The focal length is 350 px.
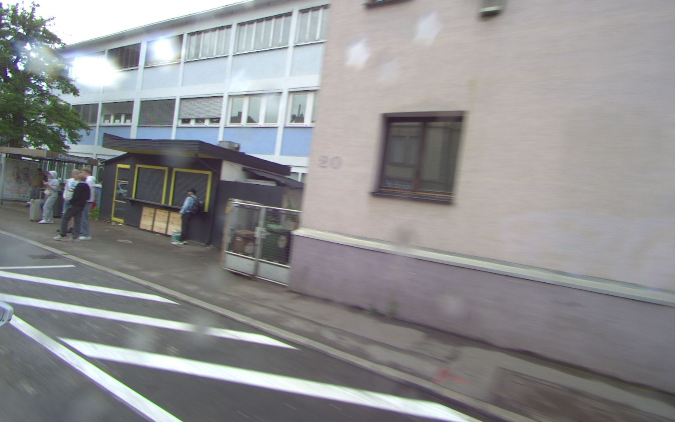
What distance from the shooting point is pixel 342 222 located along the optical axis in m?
6.21

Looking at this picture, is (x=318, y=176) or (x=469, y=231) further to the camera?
(x=318, y=176)

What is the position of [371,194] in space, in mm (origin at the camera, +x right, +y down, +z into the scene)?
(566, -435, 5980)

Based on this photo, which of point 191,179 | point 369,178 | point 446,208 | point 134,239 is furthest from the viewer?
point 191,179

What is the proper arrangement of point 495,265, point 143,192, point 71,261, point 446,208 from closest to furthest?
point 495,265 < point 446,208 < point 71,261 < point 143,192

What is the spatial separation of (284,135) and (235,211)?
23.9 ft

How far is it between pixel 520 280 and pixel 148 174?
12.6m

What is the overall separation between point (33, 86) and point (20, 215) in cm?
871

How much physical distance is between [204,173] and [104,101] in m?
16.5

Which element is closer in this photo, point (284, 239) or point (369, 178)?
point (369, 178)

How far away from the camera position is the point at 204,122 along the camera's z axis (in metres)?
17.9

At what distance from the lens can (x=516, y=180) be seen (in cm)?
485

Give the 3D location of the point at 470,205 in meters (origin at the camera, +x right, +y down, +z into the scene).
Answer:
(1.94, -0.22, 5.14)

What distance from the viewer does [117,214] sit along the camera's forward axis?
49.4ft

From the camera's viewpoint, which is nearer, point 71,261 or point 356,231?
point 356,231

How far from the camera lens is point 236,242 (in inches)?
303

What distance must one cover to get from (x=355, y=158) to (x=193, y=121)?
575 inches

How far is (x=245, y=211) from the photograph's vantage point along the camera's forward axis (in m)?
8.50

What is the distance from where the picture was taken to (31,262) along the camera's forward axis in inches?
263

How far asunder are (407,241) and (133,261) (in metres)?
6.04

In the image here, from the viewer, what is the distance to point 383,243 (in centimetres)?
574

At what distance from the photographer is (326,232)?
20.8 ft

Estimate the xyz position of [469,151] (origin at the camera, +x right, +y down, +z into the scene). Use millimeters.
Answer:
(1951, -991, 5174)
